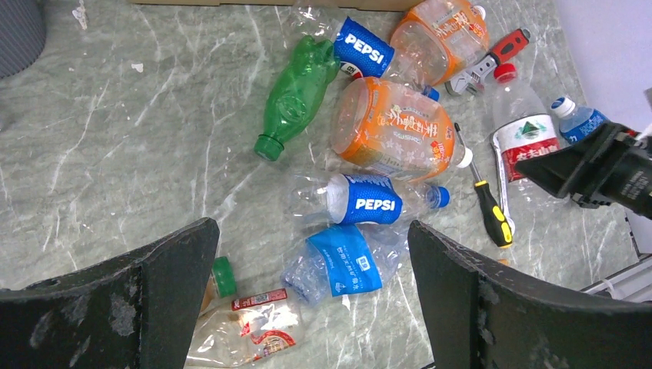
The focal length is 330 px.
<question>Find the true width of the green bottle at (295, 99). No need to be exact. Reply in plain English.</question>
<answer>57 millimeters wide.</answer>
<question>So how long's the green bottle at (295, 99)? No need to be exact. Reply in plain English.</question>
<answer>Roughly 162 millimeters.</answer>
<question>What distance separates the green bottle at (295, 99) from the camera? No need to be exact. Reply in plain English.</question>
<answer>About 375 millimeters.</answer>
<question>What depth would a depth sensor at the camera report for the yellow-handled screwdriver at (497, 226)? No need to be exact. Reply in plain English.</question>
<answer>About 482 millimeters from the camera.</answer>
